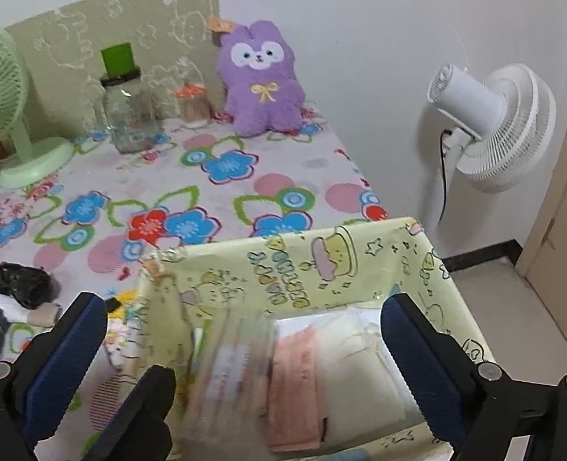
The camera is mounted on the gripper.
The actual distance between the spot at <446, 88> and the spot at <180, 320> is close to 59 cm.
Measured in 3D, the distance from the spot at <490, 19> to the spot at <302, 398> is 89 cm.
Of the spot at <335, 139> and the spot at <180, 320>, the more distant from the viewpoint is the spot at <335, 139>.
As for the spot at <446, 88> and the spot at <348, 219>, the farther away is the spot at <446, 88>.
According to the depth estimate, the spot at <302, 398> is 21 cm from the camera.
